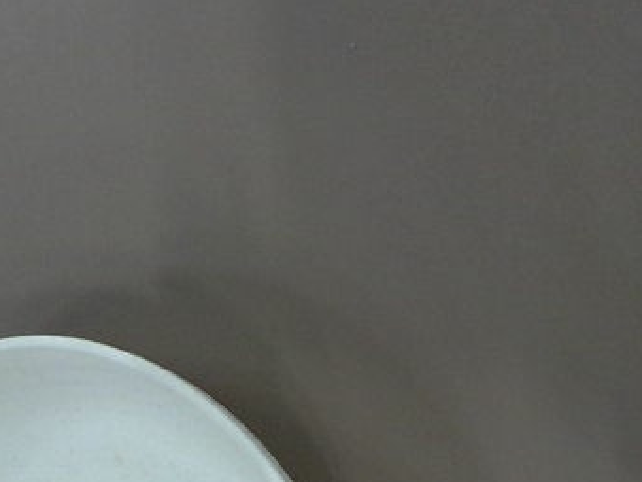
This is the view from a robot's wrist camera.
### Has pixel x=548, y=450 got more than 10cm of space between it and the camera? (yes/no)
Yes.

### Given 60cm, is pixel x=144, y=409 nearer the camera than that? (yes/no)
Yes.

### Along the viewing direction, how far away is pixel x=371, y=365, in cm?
Approximately 25.3cm.

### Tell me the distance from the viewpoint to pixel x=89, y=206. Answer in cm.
Approximately 29.7cm.

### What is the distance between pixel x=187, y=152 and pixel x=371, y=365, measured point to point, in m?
Approximately 0.089m.

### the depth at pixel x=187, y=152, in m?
Approximately 0.279m.

